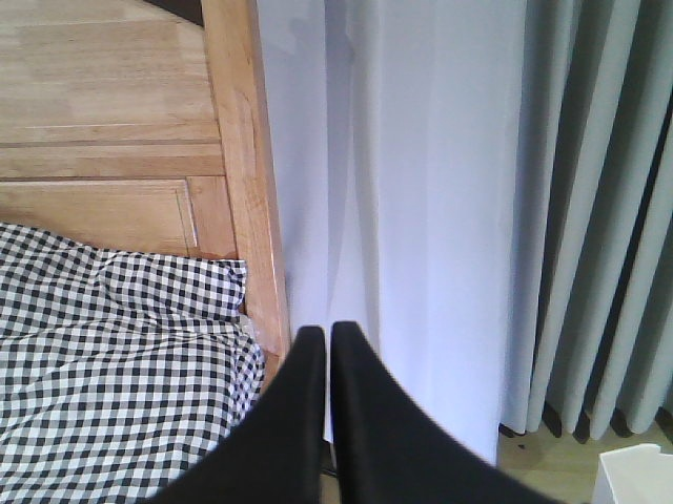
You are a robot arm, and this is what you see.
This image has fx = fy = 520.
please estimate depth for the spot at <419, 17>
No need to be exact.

0.77 m

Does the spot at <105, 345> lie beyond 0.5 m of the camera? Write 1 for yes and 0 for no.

1

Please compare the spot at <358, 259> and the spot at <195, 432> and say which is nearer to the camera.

The spot at <195, 432>

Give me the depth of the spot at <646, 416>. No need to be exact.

1.19 m

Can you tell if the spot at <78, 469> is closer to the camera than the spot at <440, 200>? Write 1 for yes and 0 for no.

1

